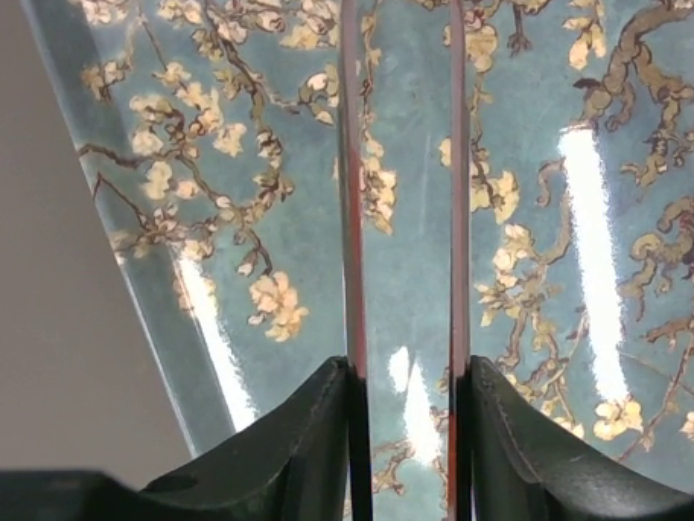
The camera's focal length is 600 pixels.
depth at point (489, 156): 20.7 centimetres.
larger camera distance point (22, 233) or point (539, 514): Point (22, 233).
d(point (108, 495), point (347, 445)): 9.6 centimetres.
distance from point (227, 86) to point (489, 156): 9.2 centimetres.
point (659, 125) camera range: 20.2 centimetres.
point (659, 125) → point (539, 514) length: 18.1 centimetres.
